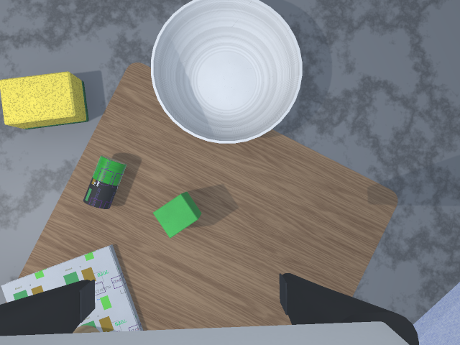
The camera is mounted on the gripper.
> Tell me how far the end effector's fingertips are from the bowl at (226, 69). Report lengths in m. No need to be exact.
approx 0.31 meters
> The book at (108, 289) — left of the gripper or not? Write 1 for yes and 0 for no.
1
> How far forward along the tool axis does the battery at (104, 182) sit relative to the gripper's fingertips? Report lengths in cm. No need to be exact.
About 20 centimeters.
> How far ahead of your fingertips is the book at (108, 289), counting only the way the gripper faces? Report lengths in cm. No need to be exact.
22 centimeters ahead.
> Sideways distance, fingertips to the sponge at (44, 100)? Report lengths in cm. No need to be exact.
About 20 centimeters to the left, I think.
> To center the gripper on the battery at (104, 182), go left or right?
Easy: left.
